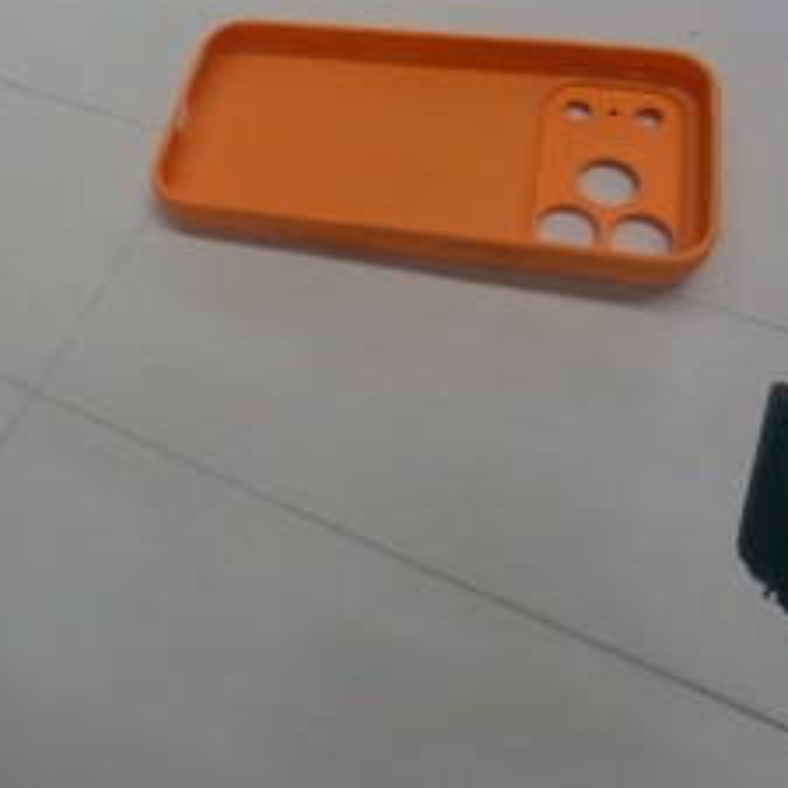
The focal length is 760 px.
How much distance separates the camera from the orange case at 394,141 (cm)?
approx. 23.0 cm
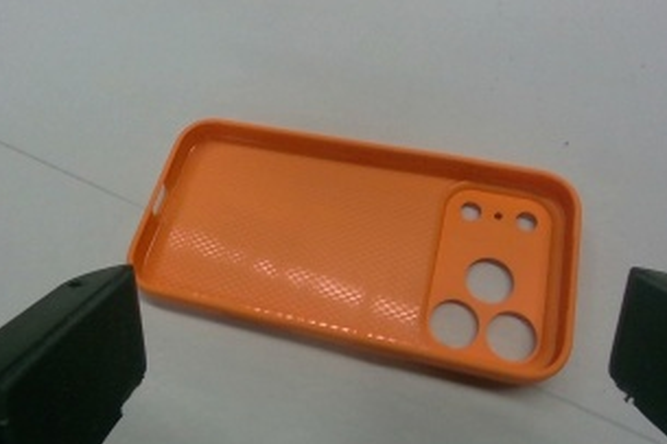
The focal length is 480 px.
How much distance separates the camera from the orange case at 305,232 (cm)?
approx. 18.2 cm
